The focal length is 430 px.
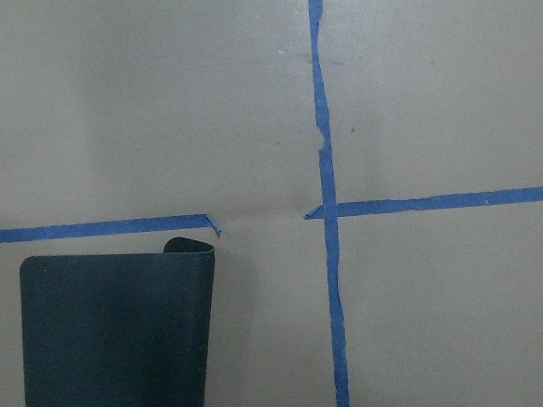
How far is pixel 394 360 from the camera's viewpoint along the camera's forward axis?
31.1 cm

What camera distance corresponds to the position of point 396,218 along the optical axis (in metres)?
0.311

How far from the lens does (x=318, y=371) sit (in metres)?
0.313

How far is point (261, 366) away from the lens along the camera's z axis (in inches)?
12.38

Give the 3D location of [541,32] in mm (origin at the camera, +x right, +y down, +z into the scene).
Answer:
(193, -123, 308)

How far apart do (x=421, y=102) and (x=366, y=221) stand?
94 mm

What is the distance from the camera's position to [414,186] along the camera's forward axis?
0.311m

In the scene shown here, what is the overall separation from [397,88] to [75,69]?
0.237 metres

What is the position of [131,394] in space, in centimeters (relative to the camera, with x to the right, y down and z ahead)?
(-9.9, 13.5, 30.3)

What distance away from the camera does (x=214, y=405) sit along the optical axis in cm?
31.5

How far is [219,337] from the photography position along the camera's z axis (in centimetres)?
31.6

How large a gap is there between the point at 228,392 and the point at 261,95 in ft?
0.720

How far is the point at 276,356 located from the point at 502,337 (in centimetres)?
16.4

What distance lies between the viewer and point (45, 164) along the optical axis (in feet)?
1.053

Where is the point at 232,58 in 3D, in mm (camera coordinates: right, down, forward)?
(-28, -106, 316)

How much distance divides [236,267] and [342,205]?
90 millimetres

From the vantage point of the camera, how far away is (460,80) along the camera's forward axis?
31.0cm

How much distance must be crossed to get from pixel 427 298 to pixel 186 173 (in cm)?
19.8
